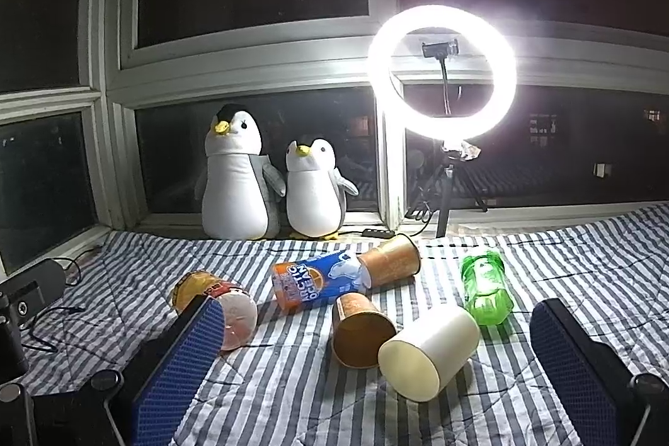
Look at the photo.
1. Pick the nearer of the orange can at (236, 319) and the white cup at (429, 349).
Measured from the camera, the closer of the orange can at (236, 319) and the white cup at (429, 349) is the white cup.
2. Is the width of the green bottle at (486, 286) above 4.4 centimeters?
Yes.
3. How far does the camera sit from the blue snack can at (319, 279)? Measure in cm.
Looking through the camera, the blue snack can at (319, 279) is about 54.1 centimeters away.
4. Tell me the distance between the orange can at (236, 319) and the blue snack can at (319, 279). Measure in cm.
The distance from the orange can at (236, 319) to the blue snack can at (319, 279) is 13.8 centimeters.
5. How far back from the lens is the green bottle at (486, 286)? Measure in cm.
The camera sees the green bottle at (486, 286) at a depth of 47.7 centimeters.
